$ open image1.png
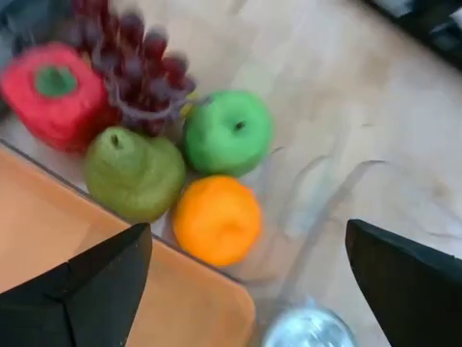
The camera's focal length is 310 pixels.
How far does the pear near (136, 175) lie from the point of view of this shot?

0.208 meters.

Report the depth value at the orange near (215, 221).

It's 0.221 meters away.

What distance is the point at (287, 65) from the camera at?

It's about 0.370 meters away.

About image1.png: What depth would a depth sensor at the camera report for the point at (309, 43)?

Close to 0.390 meters.

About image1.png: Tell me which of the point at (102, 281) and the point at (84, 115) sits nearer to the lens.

Should be the point at (102, 281).

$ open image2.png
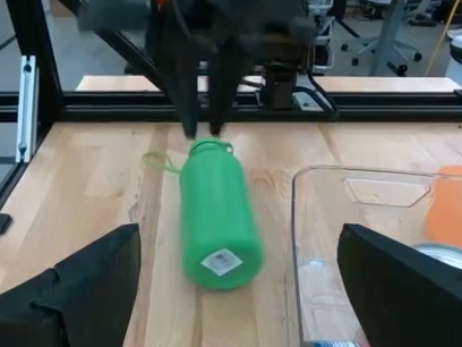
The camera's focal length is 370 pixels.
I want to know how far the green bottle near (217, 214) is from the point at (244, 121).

~0.297 meters

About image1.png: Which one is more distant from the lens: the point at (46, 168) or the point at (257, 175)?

The farther one is the point at (257, 175).

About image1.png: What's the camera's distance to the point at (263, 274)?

The depth is 0.293 meters.

